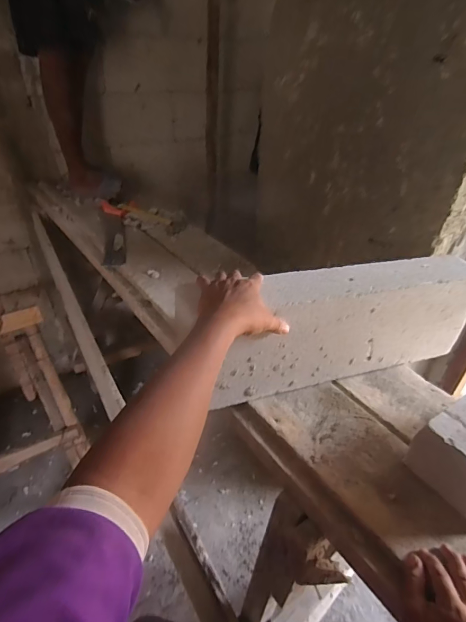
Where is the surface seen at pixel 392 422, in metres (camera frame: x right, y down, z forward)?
(0.285, 0.201, 0.639)

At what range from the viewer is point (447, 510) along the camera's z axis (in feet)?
1.63

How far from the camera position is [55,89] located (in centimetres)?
126.7

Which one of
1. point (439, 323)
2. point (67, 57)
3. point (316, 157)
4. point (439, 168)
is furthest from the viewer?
point (67, 57)

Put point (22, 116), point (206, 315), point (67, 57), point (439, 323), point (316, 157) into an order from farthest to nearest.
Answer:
1. point (22, 116)
2. point (67, 57)
3. point (316, 157)
4. point (439, 323)
5. point (206, 315)

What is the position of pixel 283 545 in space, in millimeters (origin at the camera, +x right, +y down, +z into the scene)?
(83, 389, 578)

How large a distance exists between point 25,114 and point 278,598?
1.69 metres

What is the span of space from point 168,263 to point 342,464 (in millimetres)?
733

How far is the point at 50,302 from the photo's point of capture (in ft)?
6.20

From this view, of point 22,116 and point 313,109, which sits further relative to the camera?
point 22,116

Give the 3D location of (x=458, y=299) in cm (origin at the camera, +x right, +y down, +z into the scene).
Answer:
(43.3, -1.8, 70.4)

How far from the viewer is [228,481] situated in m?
1.60

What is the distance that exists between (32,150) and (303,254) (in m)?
1.12

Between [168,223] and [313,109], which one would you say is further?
[168,223]

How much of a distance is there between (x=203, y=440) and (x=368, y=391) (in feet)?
3.89

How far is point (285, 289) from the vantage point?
1.978 feet

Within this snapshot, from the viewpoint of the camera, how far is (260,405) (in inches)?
25.68

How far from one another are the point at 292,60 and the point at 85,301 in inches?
51.23

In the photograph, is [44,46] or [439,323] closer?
[439,323]

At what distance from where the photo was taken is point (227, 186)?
2.06m

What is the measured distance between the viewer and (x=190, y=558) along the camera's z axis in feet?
2.82

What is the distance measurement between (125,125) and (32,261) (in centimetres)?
72.8

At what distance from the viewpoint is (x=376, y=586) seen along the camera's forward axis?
0.43 m
